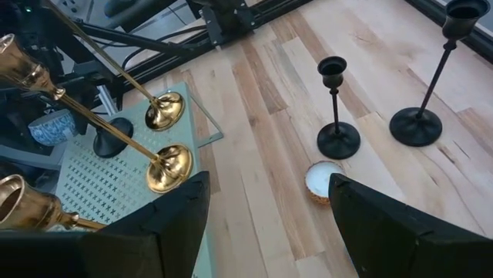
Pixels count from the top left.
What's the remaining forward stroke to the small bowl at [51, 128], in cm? Looking down the gripper's axis, the fingertips are behind the small bowl at [51, 128] by 25.6cm.
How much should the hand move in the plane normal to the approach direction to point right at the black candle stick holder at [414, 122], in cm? The in-plane displacement from the gripper axis to the black candle stick holder at [414, 122] amounts to 24.3cm right and 5.1cm down.
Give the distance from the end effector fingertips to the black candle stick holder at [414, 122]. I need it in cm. The distance separating the black candle stick holder at [414, 122] from the fingertips is 36.3cm.
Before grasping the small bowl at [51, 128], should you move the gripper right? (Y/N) N.
